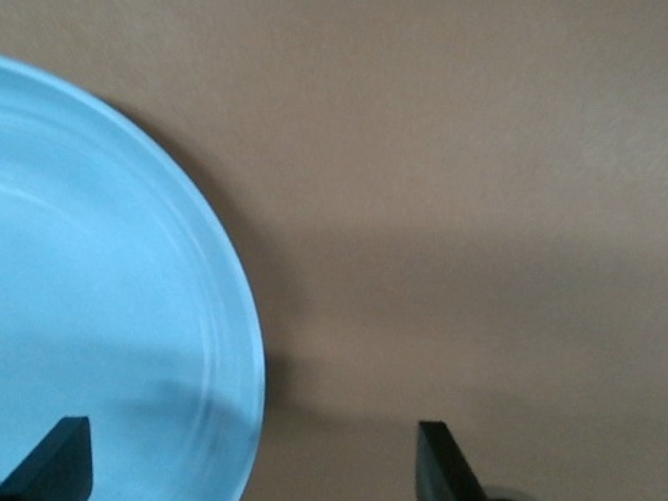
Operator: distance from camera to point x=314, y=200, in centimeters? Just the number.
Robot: 18.5
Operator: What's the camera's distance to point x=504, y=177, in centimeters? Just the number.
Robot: 19.0
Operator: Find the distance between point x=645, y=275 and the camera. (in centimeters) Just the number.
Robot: 20.0
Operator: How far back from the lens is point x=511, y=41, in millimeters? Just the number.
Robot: 182
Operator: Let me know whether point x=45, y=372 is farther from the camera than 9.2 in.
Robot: No.
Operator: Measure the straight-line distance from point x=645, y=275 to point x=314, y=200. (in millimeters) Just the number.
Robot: 118
